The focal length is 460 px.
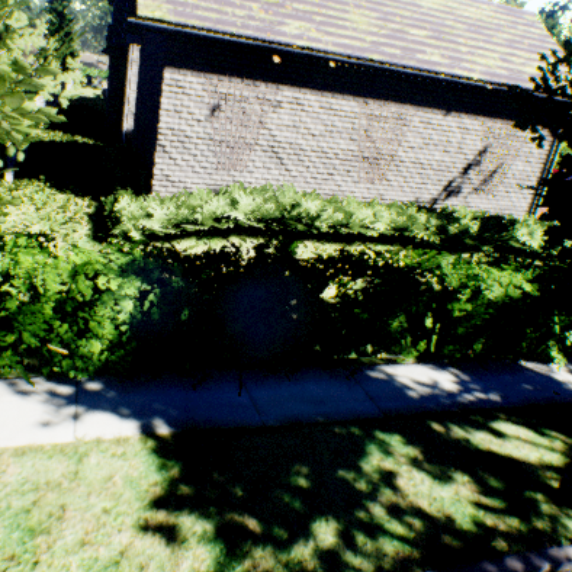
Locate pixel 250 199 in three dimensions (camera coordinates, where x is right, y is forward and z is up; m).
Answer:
(-0.74, 9.15, 1.77)

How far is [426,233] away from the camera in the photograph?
11087 mm

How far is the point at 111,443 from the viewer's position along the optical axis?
518 centimetres

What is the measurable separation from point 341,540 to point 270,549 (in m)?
0.72

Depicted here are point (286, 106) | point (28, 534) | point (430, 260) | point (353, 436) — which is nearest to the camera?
point (28, 534)

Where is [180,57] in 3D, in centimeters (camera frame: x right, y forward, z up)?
(-198, 809, 434)

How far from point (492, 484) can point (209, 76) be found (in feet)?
25.3

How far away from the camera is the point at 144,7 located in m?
7.43

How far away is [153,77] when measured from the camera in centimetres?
945

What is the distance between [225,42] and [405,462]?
720 cm

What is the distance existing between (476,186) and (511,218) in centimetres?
142

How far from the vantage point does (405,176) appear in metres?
11.2

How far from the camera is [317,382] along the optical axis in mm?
7163

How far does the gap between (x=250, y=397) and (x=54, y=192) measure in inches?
259

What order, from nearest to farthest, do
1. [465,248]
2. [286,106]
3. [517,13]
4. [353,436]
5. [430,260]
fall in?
1. [353,436]
2. [430,260]
3. [286,106]
4. [465,248]
5. [517,13]

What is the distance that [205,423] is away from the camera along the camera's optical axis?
19.2 feet

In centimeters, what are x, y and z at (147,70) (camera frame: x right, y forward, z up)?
(-339, 1042, 530)

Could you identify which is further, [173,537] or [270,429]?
[270,429]

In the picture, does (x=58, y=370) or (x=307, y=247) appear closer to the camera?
(x=58, y=370)

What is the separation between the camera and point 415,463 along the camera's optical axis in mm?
6093

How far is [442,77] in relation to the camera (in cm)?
995

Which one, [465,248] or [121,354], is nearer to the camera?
[121,354]

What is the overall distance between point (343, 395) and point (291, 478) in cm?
186
